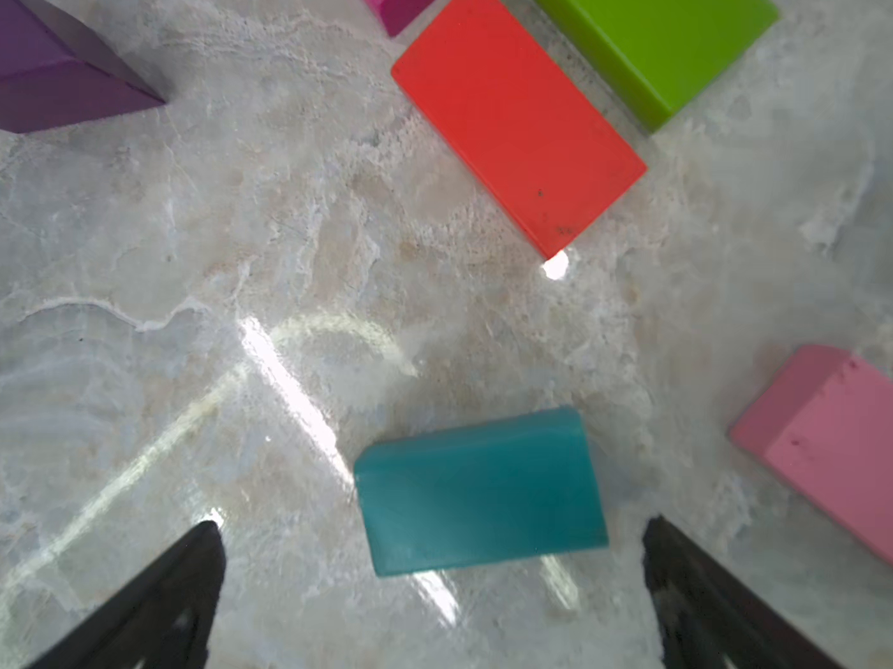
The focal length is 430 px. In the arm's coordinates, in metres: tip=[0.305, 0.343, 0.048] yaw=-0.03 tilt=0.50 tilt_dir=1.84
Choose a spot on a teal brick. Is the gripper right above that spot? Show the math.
Teal brick: pixel (480, 490)
Going straight down, the gripper lands at: (452, 509)
Error right in the picture ≈ 0.007 m
Error up in the picture ≈ 0.005 m
Picture right, in the arm's axes = (cos(yaw), sin(yaw)) = (cos(-0.03), sin(-0.03)) = (1.000, -0.030)
Picture up, in the arm's axes = (-sin(yaw), cos(yaw)) = (0.030, 1.000)
Move = error right * picture right + error up * picture up = 0.007 * (1.000, -0.030) + 0.005 * (0.030, 1.000) = (0.007, 0.005) m
Target = tip + move = (0.305, 0.343) + (0.007, 0.005) = (0.312, 0.348) m
Length of the move = sqrt(0.007^2 + 0.005^2) = 0.009 m
Lined up (within 0.02 m)? 0.009 < 0.02, so yes
